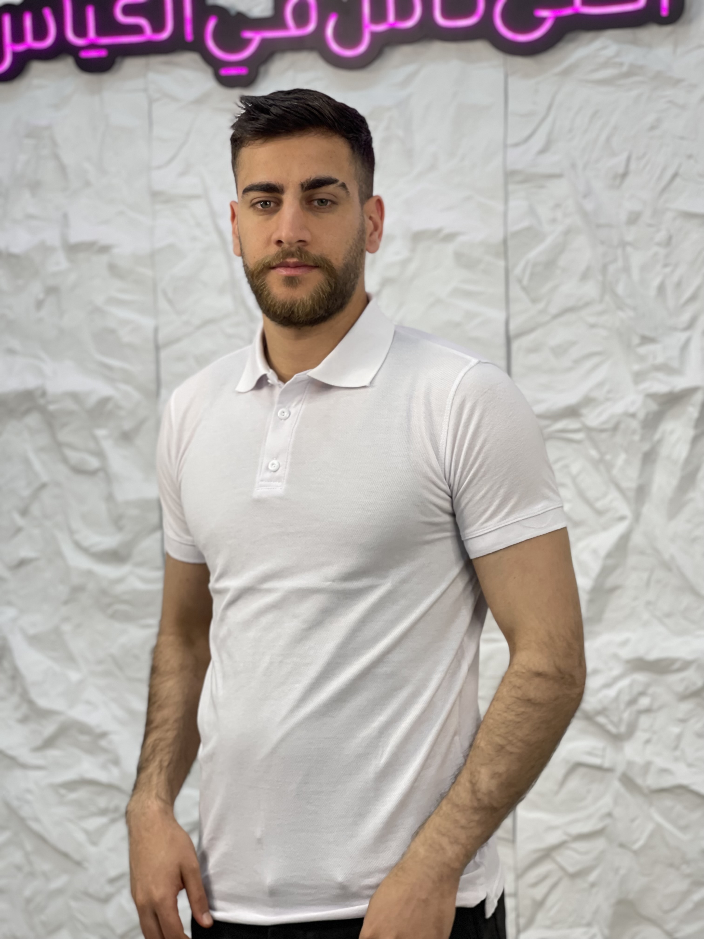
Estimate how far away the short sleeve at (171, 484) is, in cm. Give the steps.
Endpoints: (178, 387), (185, 562)
True size ≈ 21.5 cm
Size in pixels = √((185 - 178)² + (562 - 387)²) = 175 px
Focal length ≈ 1730 px
Depth = focal length · true size / size in pixels = 1730 · 21.5 / 175 = 212.5 cm
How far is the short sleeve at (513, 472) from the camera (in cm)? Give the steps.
Endpoints: (467, 370), (519, 543)
True size ≈ 20.2 cm
Size in pixels = √((519 - 467)² + (543 - 370)²) = 181 px
Depth = focal length · true size / size in pixels = 1730 · 20.2 / 181 = 193.1 cm
